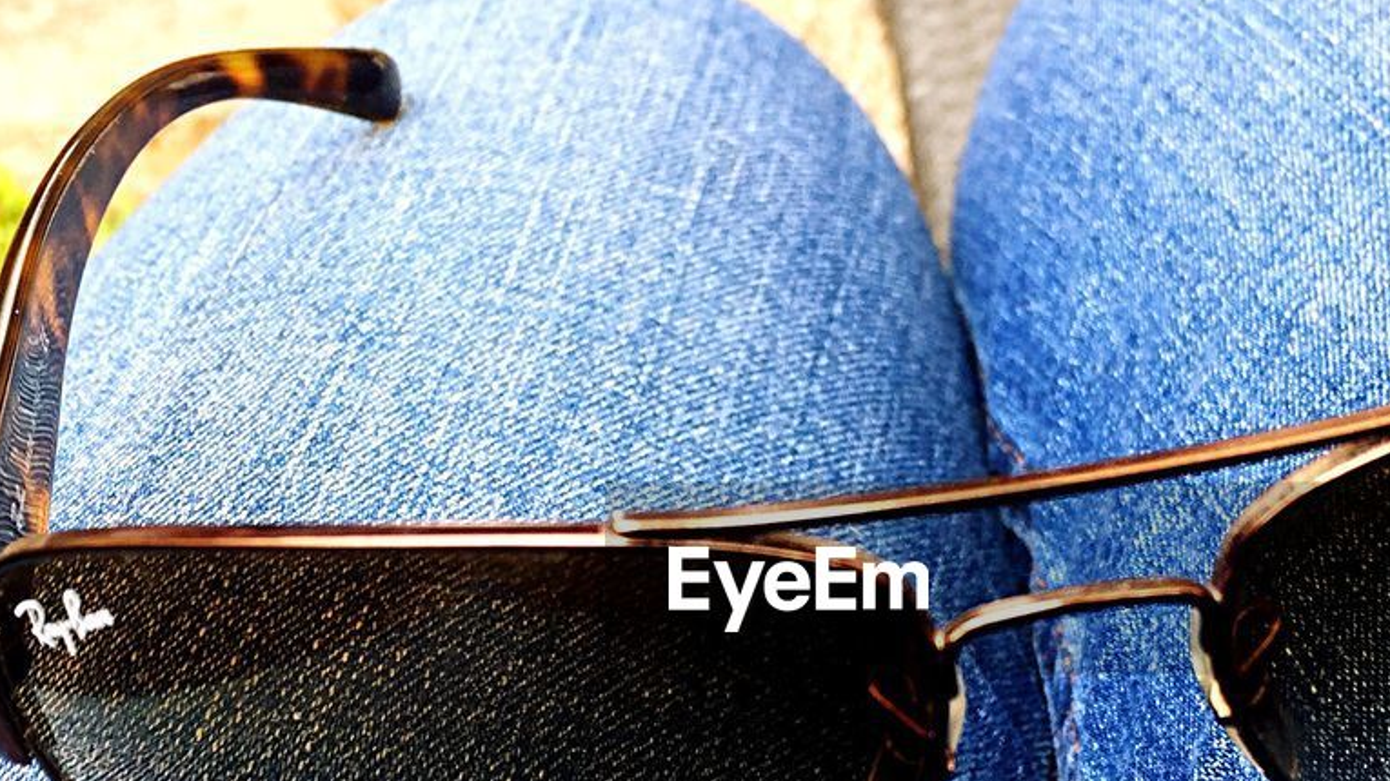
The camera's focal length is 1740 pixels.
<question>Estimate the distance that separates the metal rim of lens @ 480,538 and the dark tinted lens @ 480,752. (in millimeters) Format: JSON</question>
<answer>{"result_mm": 18}</answer>
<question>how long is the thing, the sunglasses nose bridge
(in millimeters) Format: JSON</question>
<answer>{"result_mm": 18}</answer>
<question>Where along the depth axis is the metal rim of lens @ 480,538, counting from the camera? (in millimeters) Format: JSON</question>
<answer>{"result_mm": 106}</answer>
